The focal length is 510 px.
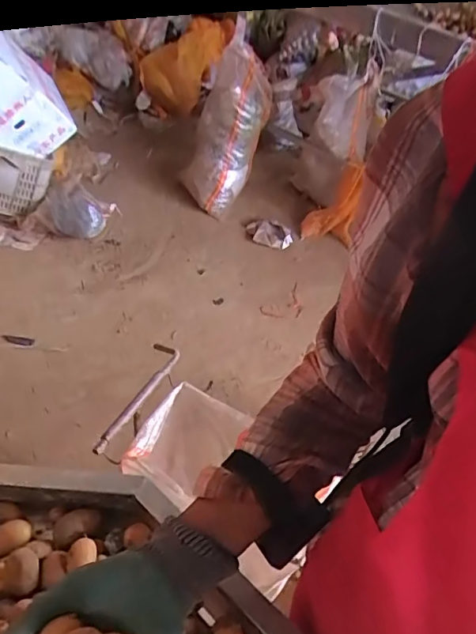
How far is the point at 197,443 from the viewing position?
1.206 metres

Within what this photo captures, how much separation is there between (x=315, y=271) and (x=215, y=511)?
135.4cm

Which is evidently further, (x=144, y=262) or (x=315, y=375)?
(x=144, y=262)

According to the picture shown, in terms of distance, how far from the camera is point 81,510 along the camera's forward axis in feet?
1.800

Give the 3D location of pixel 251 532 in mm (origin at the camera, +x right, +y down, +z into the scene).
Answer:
(11, 179, 419)

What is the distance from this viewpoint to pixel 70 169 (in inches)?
55.65

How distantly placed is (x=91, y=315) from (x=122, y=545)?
0.990 meters

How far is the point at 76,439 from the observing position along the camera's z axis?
4.333 ft

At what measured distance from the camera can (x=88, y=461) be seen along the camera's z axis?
1330 mm

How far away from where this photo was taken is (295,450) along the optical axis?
1.359ft

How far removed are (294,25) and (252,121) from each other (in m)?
0.945

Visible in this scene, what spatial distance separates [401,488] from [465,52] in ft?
5.038

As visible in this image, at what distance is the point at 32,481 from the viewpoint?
0.551m

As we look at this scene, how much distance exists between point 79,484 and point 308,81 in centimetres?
181.8

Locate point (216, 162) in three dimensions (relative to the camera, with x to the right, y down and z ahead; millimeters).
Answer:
(-66, -471, 1540)

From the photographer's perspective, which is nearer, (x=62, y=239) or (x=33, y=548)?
(x=33, y=548)

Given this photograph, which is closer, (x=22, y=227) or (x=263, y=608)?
(x=263, y=608)

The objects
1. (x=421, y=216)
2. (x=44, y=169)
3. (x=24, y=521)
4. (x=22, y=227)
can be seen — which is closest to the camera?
(x=421, y=216)

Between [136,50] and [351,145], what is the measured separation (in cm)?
74.5

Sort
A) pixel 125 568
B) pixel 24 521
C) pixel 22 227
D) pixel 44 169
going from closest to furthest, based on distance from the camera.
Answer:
pixel 125 568 < pixel 24 521 < pixel 44 169 < pixel 22 227

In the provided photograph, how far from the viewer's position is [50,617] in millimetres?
376

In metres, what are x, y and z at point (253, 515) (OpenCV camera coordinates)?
(0.013, 0.163, 0.416)

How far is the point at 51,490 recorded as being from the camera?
55.4 centimetres
